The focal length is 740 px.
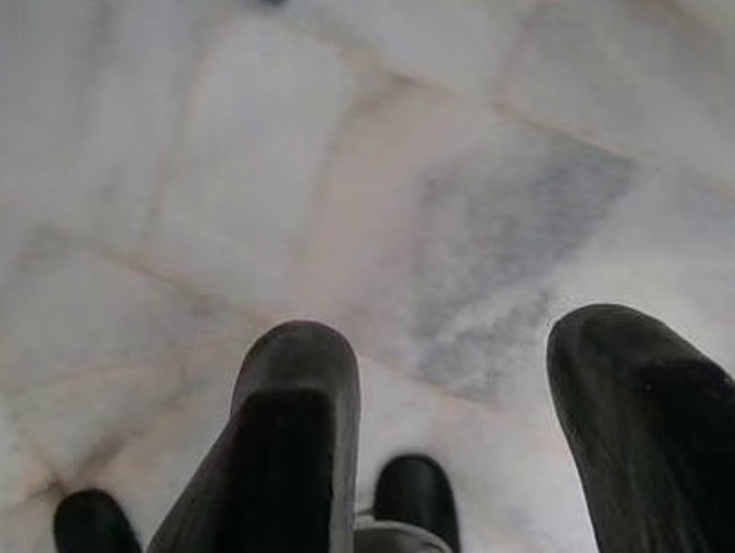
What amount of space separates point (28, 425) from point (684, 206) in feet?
2.002

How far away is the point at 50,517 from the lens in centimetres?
65.1

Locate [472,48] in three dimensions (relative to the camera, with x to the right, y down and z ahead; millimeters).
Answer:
(93, -200, 663)

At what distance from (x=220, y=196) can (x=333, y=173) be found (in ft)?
0.346

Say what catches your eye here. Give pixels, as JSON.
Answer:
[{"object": "tiled floor", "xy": [664, 88]}]

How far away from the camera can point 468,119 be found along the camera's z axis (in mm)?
655

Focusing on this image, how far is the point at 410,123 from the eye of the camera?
2.168 feet

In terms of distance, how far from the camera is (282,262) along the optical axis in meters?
0.659

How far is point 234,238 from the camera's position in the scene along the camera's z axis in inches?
26.24

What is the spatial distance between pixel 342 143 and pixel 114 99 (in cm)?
22.5

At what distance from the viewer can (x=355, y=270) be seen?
2.133 feet

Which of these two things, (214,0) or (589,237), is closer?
(589,237)

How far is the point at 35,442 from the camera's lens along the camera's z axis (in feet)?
2.165

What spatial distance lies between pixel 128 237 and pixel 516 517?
16.67 inches

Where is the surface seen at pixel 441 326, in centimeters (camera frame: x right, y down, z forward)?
(6.4, 4.4, 63.5)

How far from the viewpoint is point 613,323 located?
0.091m
